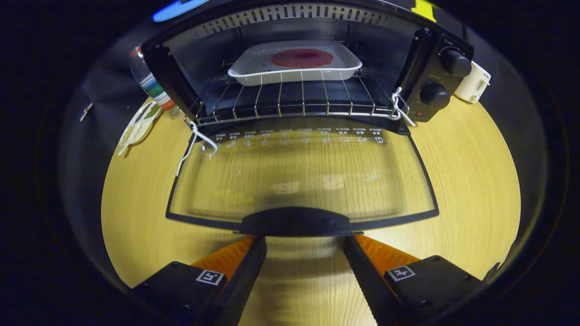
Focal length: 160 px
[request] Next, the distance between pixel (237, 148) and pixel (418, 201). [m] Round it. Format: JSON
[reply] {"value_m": 0.23}
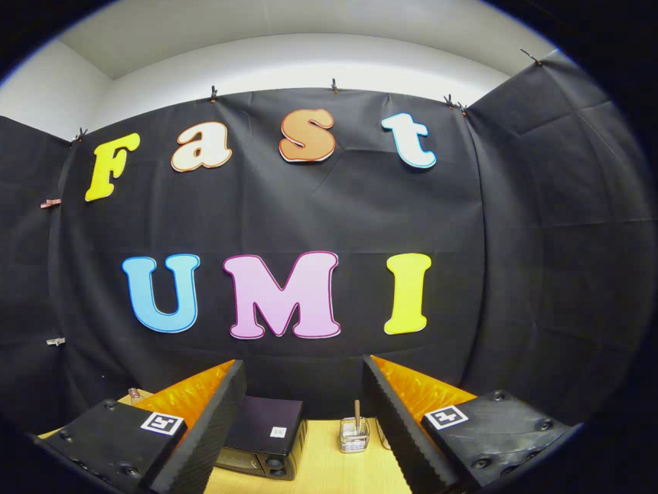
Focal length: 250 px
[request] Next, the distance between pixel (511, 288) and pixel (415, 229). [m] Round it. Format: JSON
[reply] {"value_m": 0.50}
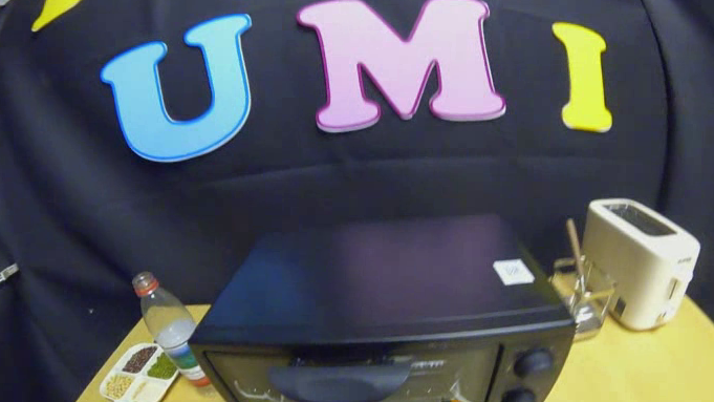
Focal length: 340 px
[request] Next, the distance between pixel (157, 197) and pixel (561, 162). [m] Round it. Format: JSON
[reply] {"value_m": 0.93}
